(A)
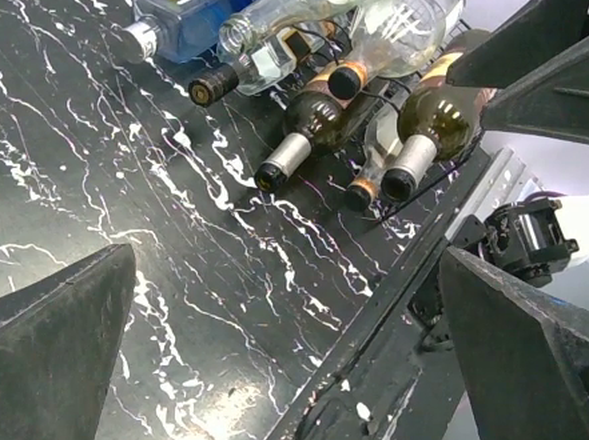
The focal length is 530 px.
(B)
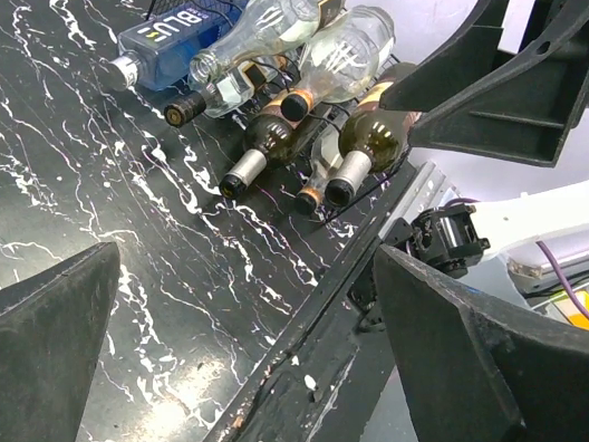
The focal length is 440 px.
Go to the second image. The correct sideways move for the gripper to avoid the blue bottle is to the right.
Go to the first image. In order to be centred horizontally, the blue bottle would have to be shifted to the right.
